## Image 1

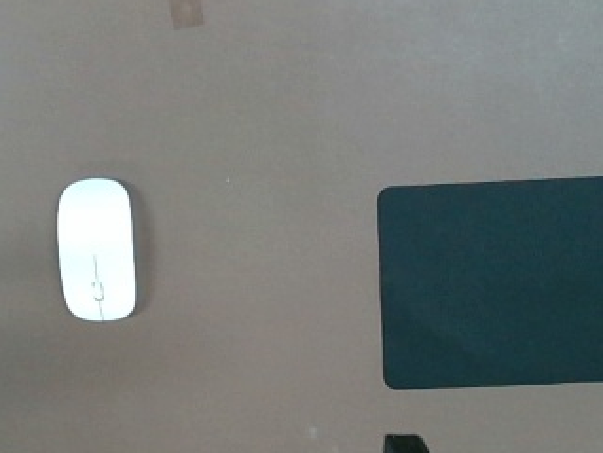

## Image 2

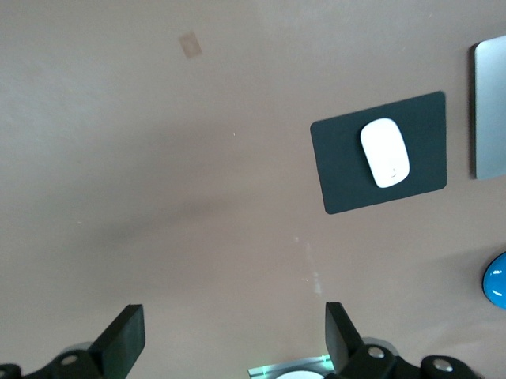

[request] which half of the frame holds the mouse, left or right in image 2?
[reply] right
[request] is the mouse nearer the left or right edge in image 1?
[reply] left
